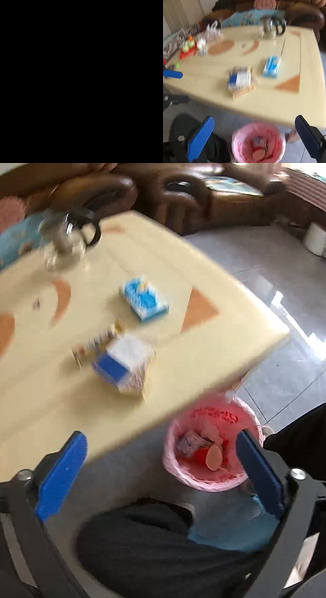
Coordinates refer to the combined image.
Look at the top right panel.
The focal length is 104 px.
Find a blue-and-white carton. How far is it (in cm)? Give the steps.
Location: (241, 79)
Edges: (227, 84), (252, 80)
Size in the image = √((252 - 227)² + (84 - 80)²) = 25 px
Real size ≈ 9.5 cm
Depth = focal length · real size / size in the image = 104 · 9.5 / 25 = 39.5 cm
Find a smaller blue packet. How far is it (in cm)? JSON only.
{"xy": [271, 66], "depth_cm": 43.5}
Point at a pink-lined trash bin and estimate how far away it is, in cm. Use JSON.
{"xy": [238, 149], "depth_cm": 48.4}
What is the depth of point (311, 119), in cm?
29.4
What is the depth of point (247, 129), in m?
0.528
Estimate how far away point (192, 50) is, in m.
0.735
